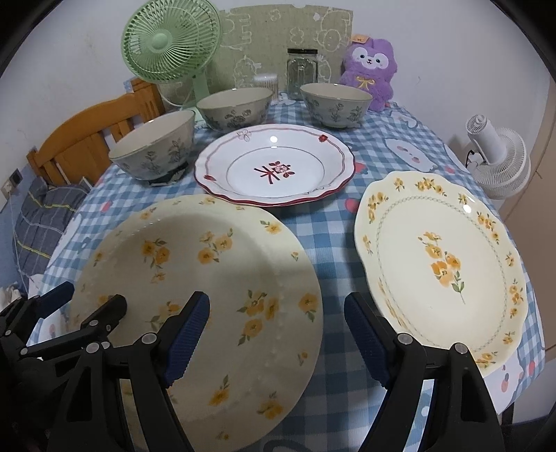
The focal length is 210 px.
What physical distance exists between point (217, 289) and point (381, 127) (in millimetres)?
389

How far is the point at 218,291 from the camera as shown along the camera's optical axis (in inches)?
6.09

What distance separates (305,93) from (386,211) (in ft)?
0.761

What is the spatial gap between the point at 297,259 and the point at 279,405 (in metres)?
0.091

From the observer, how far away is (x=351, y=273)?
0.541 feet

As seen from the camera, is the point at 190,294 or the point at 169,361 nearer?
the point at 169,361

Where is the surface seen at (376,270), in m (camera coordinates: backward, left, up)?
(-0.136, -0.069, -0.022)

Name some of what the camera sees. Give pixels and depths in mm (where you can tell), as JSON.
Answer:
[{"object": "scalloped cream plate", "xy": [442, 264], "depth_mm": 155}, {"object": "white fan", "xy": [497, 163]}]

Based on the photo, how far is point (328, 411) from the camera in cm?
10.3

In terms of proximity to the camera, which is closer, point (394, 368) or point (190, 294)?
point (394, 368)

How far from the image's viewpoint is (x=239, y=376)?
4.17 inches

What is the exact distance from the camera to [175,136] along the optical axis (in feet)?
0.643

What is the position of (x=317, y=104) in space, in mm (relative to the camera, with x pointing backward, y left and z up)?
(-278, -63, 207)

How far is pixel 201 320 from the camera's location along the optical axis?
10.1 centimetres

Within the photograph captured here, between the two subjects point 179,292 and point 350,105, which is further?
point 350,105

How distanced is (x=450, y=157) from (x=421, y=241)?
11.01 inches

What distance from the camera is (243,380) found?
0.102m

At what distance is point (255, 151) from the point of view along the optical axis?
0.888 ft
